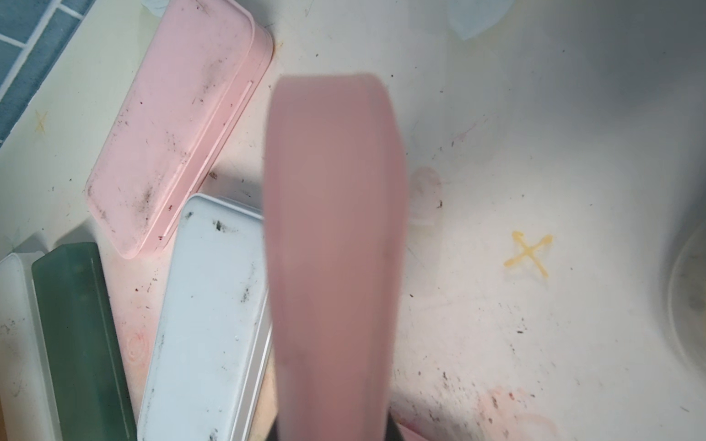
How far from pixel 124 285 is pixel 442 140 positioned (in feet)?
0.997

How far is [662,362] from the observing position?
157mm

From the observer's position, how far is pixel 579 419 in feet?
0.547

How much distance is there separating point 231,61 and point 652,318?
0.270m

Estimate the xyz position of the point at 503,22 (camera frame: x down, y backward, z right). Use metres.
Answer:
(-0.103, -0.181, 0.082)

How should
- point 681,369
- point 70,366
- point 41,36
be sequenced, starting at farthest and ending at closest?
point 41,36, point 70,366, point 681,369

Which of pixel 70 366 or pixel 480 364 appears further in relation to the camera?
pixel 70 366

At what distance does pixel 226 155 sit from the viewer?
0.786 feet

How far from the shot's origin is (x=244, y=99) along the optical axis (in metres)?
0.225

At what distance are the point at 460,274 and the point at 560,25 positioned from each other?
0.133 meters

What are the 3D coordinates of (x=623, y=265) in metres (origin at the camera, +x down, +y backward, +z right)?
(0.020, -0.163, 0.131)

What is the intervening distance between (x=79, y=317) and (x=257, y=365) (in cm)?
19.5

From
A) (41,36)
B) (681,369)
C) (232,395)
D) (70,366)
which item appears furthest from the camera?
(41,36)

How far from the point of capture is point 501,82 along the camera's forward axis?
0.593ft

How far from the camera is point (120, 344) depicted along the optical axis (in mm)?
277

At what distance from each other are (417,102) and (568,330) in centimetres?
14.2

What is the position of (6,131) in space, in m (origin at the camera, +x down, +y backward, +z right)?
(-0.115, -0.385, -0.481)

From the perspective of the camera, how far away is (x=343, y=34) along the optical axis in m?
0.211

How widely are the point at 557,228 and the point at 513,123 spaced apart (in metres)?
0.057

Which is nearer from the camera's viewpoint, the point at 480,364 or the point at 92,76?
the point at 480,364

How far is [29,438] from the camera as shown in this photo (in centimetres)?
27.7

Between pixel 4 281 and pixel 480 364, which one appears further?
pixel 4 281

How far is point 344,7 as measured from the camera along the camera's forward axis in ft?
0.691
